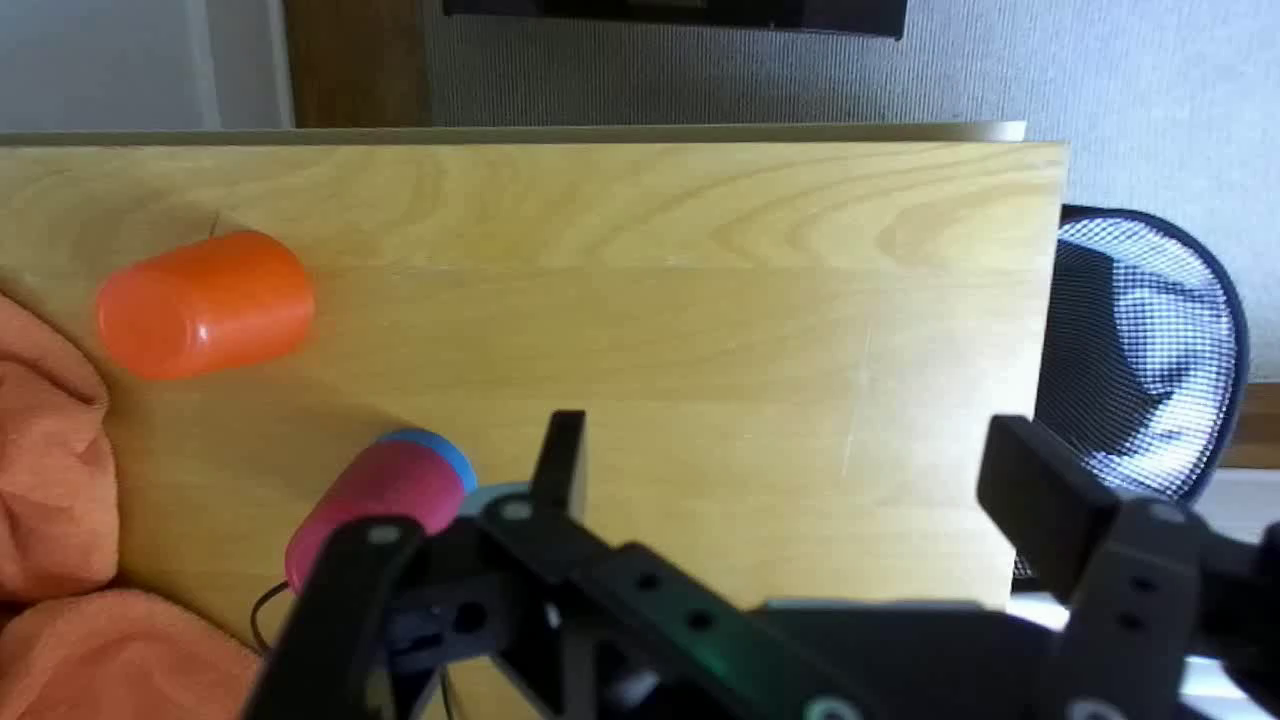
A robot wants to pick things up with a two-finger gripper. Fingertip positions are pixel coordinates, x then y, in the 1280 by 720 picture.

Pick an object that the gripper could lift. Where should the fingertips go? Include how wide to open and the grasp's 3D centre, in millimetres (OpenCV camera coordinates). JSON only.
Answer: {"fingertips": [[169, 231], [232, 388]], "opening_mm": 84, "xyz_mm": [-226, -26, 376]}

